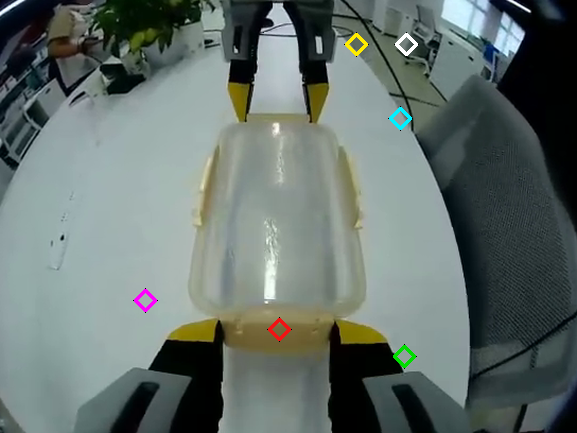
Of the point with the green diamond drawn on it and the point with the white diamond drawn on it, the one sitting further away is the point with the white diamond drawn on it.
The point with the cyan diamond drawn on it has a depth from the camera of thirty-five centimetres.
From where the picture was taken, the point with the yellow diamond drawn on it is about two hundred fifty-two centimetres away.
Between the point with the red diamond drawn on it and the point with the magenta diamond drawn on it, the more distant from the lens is the point with the magenta diamond drawn on it.
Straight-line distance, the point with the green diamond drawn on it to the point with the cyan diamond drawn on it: thirty-eight centimetres.
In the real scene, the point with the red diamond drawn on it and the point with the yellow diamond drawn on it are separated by three hundred seventy-two centimetres, point to point.
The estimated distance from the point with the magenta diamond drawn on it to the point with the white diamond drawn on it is three hundred seventy-two centimetres.
